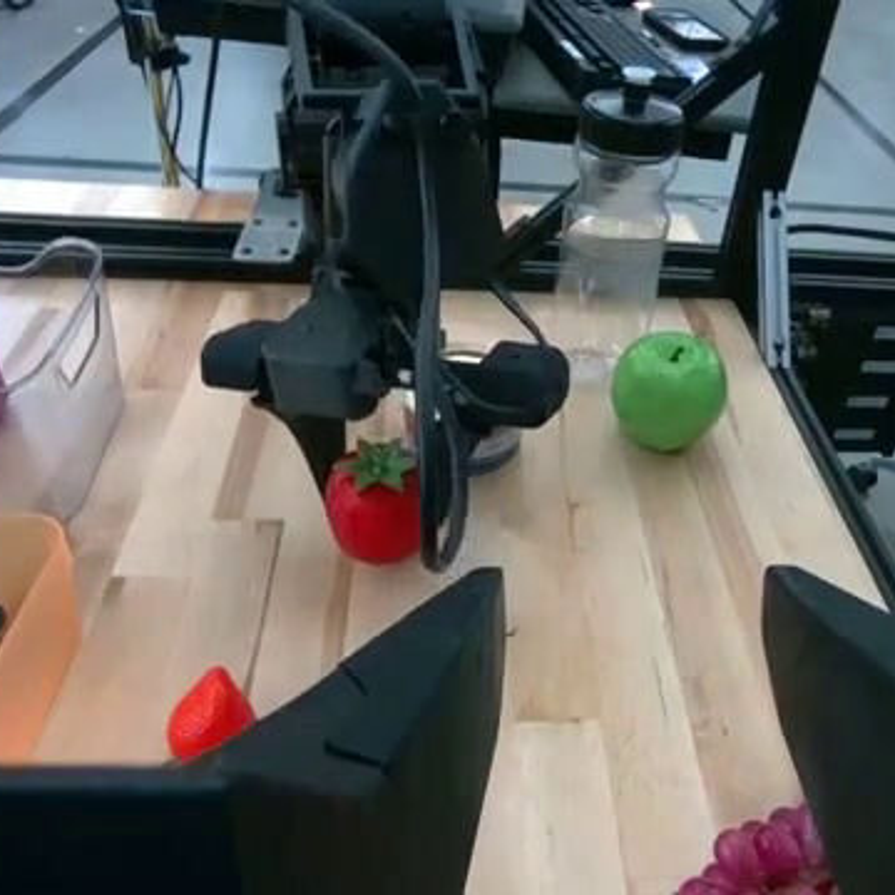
lateral correction for the tomato located at (374, 483): Left
